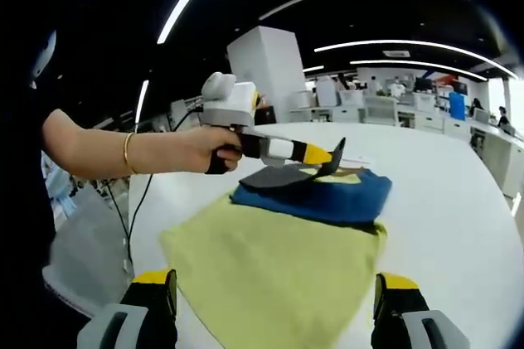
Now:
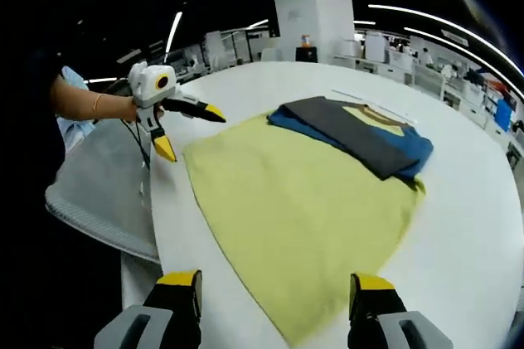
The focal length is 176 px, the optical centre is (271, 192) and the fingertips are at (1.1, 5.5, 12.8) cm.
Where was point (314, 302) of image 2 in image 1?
out of view
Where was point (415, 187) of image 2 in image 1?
[376, 231]
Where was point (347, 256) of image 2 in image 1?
[319, 314]
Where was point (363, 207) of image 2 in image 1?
[327, 266]
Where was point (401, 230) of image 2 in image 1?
[367, 277]
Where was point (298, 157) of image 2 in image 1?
[262, 233]
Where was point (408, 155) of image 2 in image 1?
[366, 201]
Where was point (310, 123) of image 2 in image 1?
[269, 195]
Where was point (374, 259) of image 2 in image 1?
[345, 309]
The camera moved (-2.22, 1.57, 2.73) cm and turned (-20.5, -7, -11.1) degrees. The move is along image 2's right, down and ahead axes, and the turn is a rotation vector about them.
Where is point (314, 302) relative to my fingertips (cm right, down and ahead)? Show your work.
Match in image 1: out of view, so can't triangulate
Depth by eye ≈ 12.1 cm
Right of the camera ≈ 3.5 cm
Down from the camera ≈ 9.0 cm
Offset = (right, down, depth) − fingertips = (3.5, 9.0, 12.1) − (1.1, 5.5, 12.8) = (2.4, 3.5, -0.7) cm
Between the fingers? no
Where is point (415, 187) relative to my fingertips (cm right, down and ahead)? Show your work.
Match in image 1: (376, 231)
Lens distortion: too large to triangulate
Depth by eye ≈ 17.8 cm
Right of the camera ≈ 19.4 cm
Down from the camera ≈ -0.7 cm
Offset = (right, down, depth) − fingertips = (19.4, -0.7, 17.8) − (1.1, 5.5, 12.8) = (18.3, -6.2, 5.0) cm
Between the fingers? no
